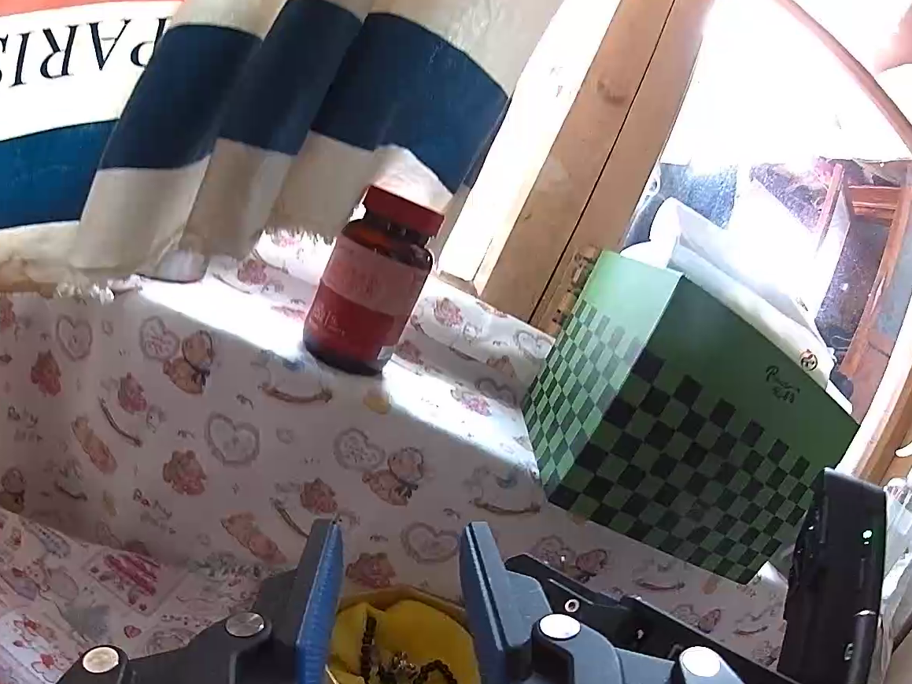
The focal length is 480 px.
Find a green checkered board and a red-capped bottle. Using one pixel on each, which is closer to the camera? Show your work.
Green checkered board: at (636, 446), depth ≈ 22.0 cm
Red-capped bottle: at (379, 265), depth ≈ 24.7 cm
Depths: 22.0 < 24.7
Answer: green checkered board
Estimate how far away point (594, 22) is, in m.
0.298
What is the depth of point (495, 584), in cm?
9.0
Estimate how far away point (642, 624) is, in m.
0.118
